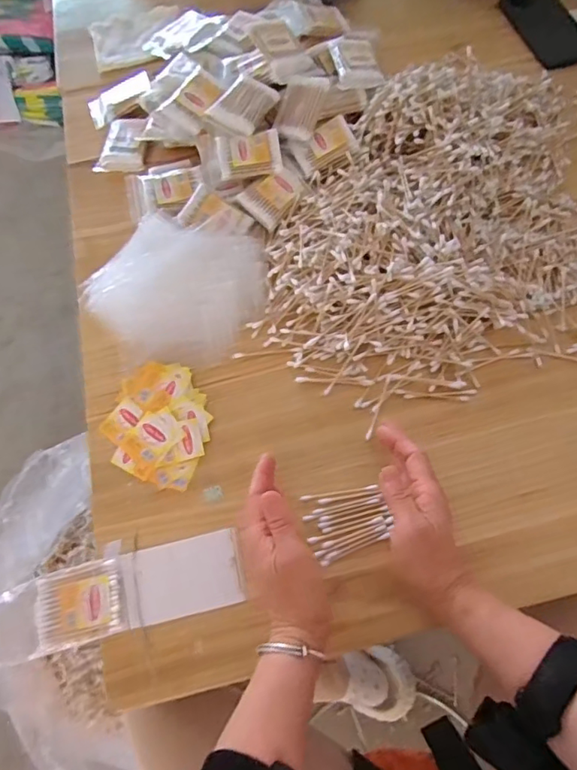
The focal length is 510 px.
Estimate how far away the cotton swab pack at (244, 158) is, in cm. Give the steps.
Opposite edges: (217, 160), (281, 151)
True size ~ 7.7 cm
Apparent size = sqrt((281 - 217)**2 + (160 - 151)**2) = 65 px
Depth = focal length * true size / apparent size = 510 * 7.7 / 65 = 60.4 cm
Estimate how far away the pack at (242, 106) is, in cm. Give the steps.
Opposite edges: (260, 82), (223, 131)
True size ~ 7.5 cm
Apparent size = sqrt((260 - 223)**2 + (131 - 82)**2) = 61 px
Depth = focal length * true size / apparent size = 510 * 7.5 / 61 = 62.7 cm
